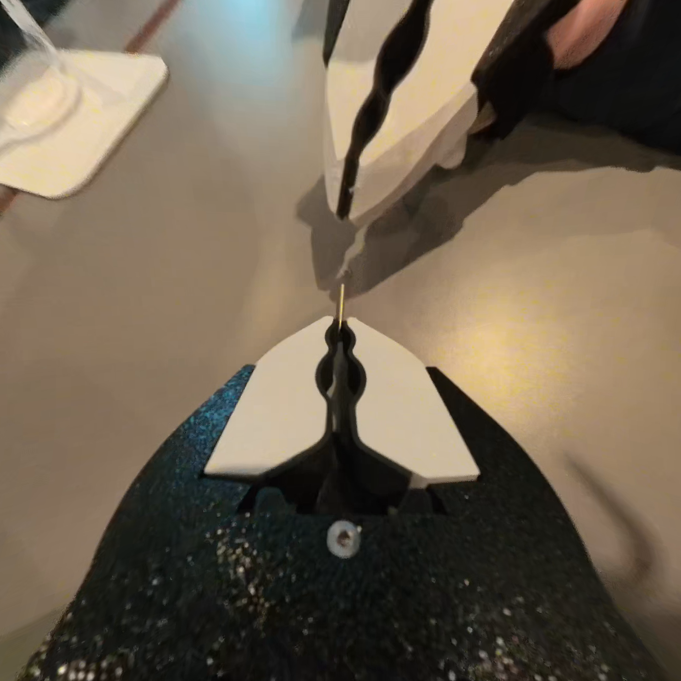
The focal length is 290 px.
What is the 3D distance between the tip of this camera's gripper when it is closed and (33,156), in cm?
33.8

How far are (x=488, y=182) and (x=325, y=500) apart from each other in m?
0.199

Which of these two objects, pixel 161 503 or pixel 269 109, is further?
pixel 269 109

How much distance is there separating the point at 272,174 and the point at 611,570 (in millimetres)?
273

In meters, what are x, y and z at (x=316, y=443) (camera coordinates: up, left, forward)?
(-0.025, 0.006, 0.070)

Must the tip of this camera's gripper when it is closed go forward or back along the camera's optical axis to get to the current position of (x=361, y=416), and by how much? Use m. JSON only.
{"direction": "back", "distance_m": 0.066}

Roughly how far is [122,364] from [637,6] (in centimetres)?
31.0

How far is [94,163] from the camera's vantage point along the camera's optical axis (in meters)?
0.239

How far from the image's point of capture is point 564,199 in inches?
6.29

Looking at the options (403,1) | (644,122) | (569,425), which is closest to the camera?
(403,1)

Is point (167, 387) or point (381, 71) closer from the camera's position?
point (381, 71)

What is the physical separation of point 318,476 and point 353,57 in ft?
0.481

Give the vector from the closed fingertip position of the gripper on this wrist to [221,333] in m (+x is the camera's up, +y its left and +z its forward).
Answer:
(-0.005, 0.071, 0.027)

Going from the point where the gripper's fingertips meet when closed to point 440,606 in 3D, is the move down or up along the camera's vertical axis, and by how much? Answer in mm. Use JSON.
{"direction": "down", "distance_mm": 49}

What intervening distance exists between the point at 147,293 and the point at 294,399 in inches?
6.47

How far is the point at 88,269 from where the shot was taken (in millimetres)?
207

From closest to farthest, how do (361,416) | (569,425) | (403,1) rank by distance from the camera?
(361,416)
(403,1)
(569,425)

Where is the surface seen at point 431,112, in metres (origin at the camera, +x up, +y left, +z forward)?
(0.075, -0.030, 0.095)

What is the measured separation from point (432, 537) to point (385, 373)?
49mm

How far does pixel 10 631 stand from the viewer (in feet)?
0.448

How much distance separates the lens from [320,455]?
7.0 centimetres

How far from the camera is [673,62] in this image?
12.9 centimetres

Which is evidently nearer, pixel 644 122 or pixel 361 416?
pixel 361 416

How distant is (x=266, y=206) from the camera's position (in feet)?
0.645

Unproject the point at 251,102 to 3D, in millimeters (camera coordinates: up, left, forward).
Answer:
(195, 73, 234)

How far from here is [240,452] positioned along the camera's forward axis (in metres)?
0.068

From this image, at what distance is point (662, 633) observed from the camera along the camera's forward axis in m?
0.100
